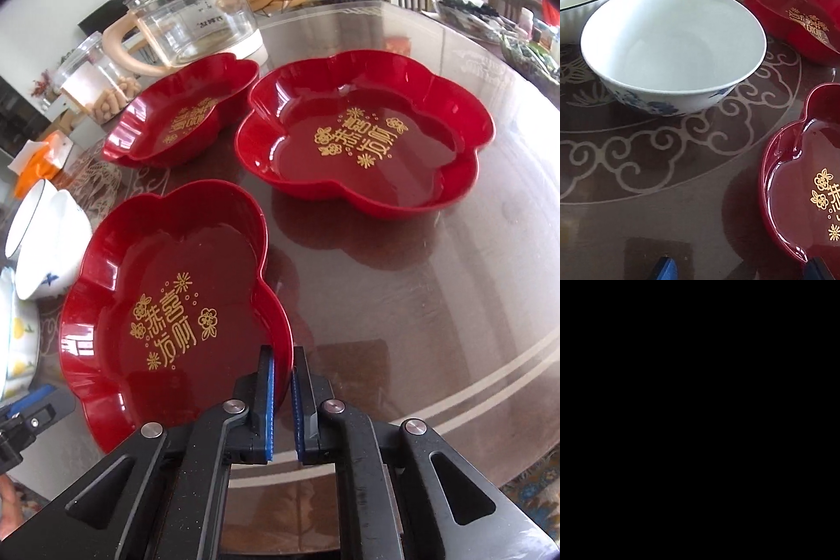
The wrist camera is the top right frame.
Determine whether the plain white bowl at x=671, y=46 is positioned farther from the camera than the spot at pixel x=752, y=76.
no
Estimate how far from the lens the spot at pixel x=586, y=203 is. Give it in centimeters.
14 centimeters.
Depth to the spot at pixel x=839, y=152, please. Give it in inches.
I'd estimate 7 inches.
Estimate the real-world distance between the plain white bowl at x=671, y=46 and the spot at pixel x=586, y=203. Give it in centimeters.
Roughly 12 centimeters in a straight line.
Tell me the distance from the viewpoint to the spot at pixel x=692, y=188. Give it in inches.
Looks like 6 inches.
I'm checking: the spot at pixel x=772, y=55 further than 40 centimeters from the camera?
no
